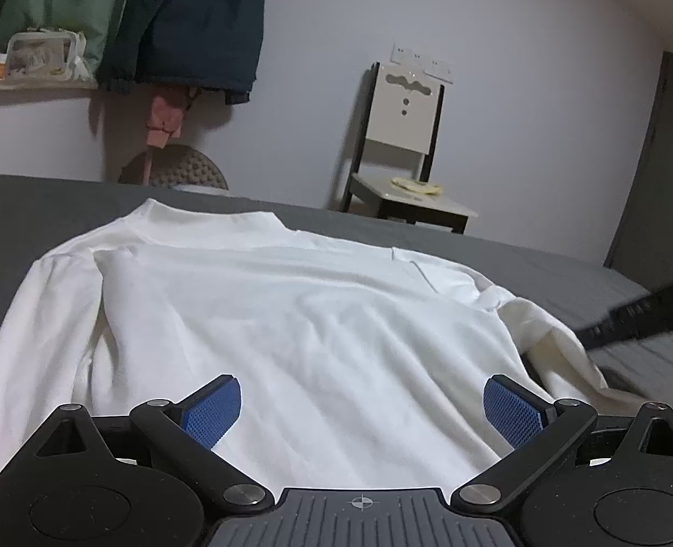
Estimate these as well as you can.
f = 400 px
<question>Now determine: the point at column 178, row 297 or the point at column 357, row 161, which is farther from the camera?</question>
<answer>Between the point at column 178, row 297 and the point at column 357, row 161, the object deeper in the scene is the point at column 357, row 161.</answer>
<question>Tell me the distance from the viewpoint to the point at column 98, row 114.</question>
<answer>From where the picture was taken, the point at column 98, row 114 is about 1.20 meters away.</answer>
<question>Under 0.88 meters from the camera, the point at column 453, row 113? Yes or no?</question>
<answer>no</answer>
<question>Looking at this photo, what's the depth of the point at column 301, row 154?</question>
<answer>Looking through the camera, the point at column 301, row 154 is about 1.75 meters away.</answer>
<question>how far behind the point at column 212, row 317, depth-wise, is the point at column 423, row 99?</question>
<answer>The point at column 423, row 99 sits deeper in the scene than the point at column 212, row 317, by 1.43 meters.</answer>
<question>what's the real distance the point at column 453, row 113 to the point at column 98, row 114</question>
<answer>The Euclidean distance from the point at column 453, row 113 to the point at column 98, row 114 measures 1.57 meters.</answer>
